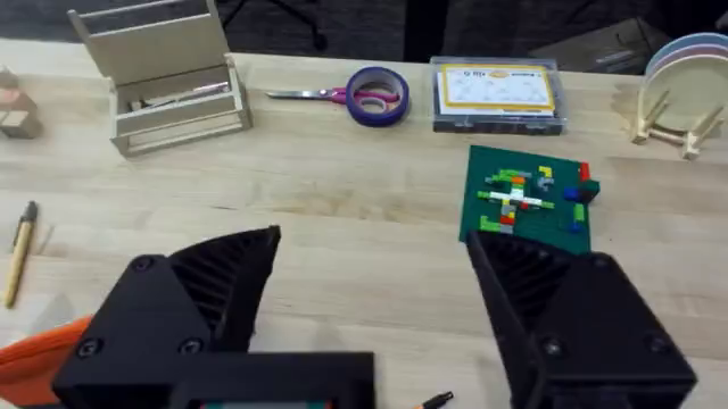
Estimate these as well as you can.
camera range to the point at (33, 114) - 65.4 centimetres.
camera range to the point at (444, 261) - 51.0 centimetres.
direct distance the point at (507, 81)–the point at (304, 51) - 174.0 centimetres.
sensor-to-point at (88, 242) distance - 53.0 centimetres.
distance the point at (245, 364) to the point at (581, 47) - 205.4 centimetres.
line length the point at (33, 114) to the point at (444, 261) - 67.1 centimetres.
